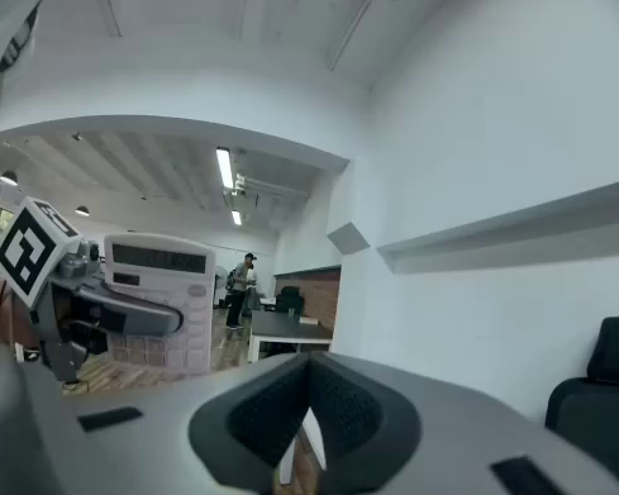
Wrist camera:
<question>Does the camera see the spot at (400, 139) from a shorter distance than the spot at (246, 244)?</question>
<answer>Yes.</answer>
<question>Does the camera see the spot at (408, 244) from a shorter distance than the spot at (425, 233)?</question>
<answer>No.</answer>
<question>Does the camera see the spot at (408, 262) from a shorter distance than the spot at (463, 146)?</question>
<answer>No.</answer>
